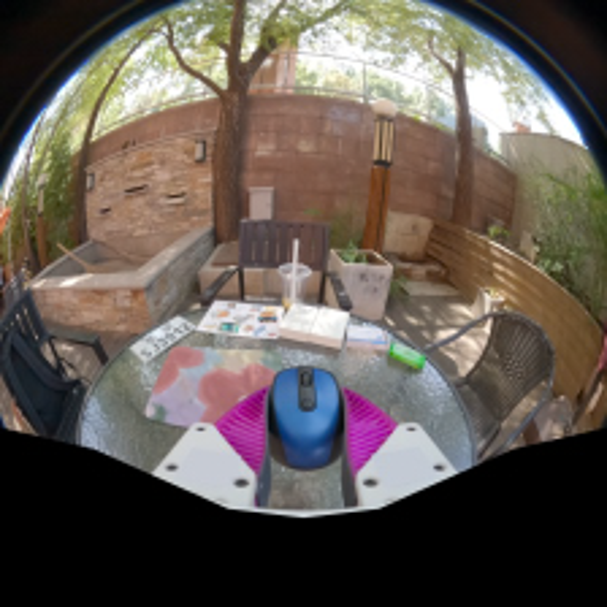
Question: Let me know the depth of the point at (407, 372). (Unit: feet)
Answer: 1.5 feet.

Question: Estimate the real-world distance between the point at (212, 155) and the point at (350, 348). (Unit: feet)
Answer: 10.0 feet.

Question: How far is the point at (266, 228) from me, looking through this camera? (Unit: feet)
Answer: 4.0 feet.

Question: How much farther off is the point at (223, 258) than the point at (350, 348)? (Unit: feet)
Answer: 6.0 feet.

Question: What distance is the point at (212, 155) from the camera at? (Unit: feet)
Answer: 8.1 feet.

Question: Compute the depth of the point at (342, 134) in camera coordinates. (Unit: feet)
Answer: 8.9 feet.

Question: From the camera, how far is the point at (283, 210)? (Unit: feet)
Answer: 10.5 feet.

